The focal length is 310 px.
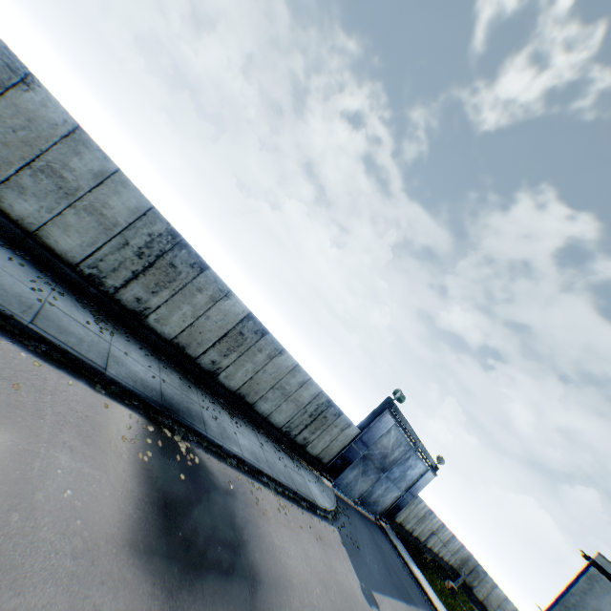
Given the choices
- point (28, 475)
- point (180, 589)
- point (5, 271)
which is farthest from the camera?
point (5, 271)

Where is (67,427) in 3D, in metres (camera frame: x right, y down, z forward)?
(-4.41, 2.26, 5.66)

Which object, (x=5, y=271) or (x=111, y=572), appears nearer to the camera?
(x=111, y=572)

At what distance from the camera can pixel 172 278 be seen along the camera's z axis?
10195mm

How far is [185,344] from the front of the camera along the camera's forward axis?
37.0 ft

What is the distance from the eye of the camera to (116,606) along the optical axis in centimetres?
421

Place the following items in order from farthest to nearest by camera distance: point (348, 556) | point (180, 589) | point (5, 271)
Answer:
1. point (348, 556)
2. point (5, 271)
3. point (180, 589)

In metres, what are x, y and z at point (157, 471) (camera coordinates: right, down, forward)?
(-3.32, 3.71, 6.84)

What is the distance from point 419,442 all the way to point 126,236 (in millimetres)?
21705

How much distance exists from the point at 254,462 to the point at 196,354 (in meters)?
4.52

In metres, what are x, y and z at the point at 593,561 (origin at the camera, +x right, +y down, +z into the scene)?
(17.33, 15.43, 18.39)

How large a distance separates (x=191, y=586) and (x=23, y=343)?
5699 millimetres

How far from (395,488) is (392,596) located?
931 cm

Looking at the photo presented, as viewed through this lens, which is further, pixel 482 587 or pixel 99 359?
pixel 482 587

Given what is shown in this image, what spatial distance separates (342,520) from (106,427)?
14073 mm

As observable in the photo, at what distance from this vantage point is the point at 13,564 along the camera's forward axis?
3.62 metres

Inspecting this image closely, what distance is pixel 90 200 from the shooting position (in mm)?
8461

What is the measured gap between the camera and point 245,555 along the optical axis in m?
7.33

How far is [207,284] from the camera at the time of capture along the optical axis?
10797mm

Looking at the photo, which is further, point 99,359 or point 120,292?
point 120,292

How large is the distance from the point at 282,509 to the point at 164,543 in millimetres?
6175

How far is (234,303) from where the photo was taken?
453 inches

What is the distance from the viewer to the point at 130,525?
5.29m
